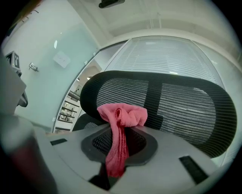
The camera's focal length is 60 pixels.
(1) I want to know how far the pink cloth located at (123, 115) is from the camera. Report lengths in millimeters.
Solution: 97 mm.
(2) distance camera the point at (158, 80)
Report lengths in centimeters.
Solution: 11.8 cm.
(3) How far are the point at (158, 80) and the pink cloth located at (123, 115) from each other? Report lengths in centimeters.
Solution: 11.3 cm.
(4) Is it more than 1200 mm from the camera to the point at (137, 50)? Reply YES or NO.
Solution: NO.
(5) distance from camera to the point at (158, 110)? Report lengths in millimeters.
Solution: 101 mm.
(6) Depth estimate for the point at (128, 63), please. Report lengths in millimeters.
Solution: 477 mm.
